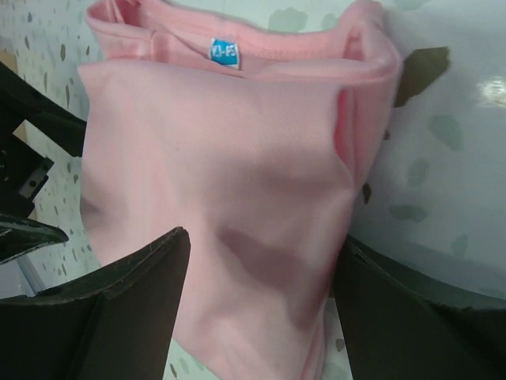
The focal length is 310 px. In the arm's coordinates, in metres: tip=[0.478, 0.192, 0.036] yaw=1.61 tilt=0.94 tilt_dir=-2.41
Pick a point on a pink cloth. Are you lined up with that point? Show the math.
Pink cloth: at (251, 157)
Spot straight below the gripper: (256, 232)
Error right in the picture ≈ 0.007 m
Error up in the picture ≈ 0.037 m
Picture right, in the arm's axes = (cos(yaw), sin(yaw)) = (cos(1.61), sin(1.61)) = (-0.039, 0.999)
Picture up, in the arm's axes = (-sin(yaw), cos(yaw)) = (-0.999, -0.039)
Move = error right * picture right + error up * picture up = 0.007 * (-0.039, 0.999) + 0.037 * (-0.999, -0.039) = (-0.037, 0.006) m
New position = tip + move = (0.478, 0.192) + (-0.037, 0.006) = (0.441, 0.198) m
Distance to move = sqrt((-0.037)^2 + 0.006^2) = 0.037 m
Lined up (within 0.02 m)? 0.037 >= 0.02, so no
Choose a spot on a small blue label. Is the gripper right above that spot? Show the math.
Small blue label: at (224, 51)
Spot straight below the gripper: (256, 232)
Error right in the picture ≈ -0.038 m
Error up in the picture ≈ 0.090 m
Picture right, in the arm's axes = (cos(yaw), sin(yaw)) = (cos(1.61), sin(1.61)) = (-0.039, 0.999)
Picture up, in the arm's axes = (-sin(yaw), cos(yaw)) = (-0.999, -0.039)
Move = error right * picture right + error up * picture up = -0.038 * (-0.039, 0.999) + 0.090 * (-0.999, -0.039) = (-0.088, -0.041) m
New position = tip + move = (0.478, 0.192) + (-0.088, -0.041) = (0.390, 0.151) m
Distance to move = sqrt((-0.088)^2 + (-0.041)^2) = 0.097 m
Lined up (within 0.02 m)? 0.097 >= 0.02, so no
